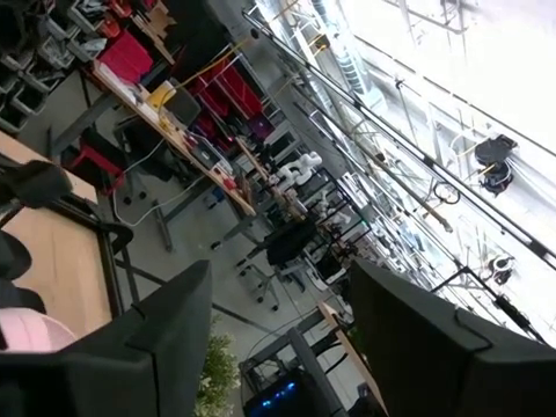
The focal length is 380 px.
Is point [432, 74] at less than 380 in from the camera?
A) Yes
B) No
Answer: A
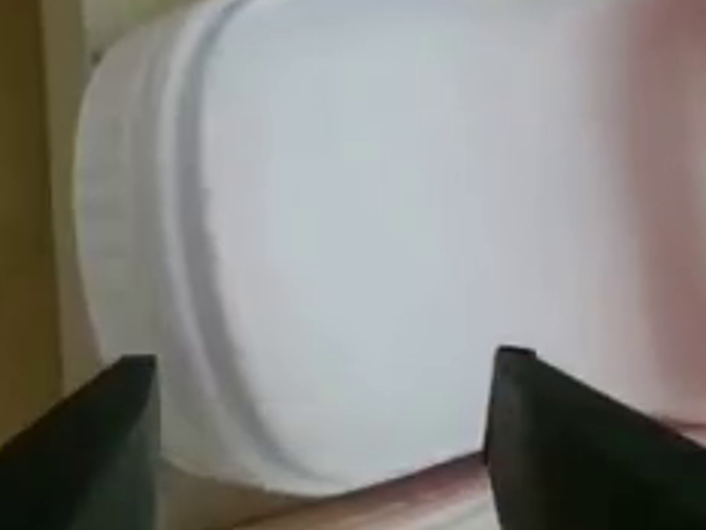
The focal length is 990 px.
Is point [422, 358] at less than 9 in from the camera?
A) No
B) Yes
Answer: B
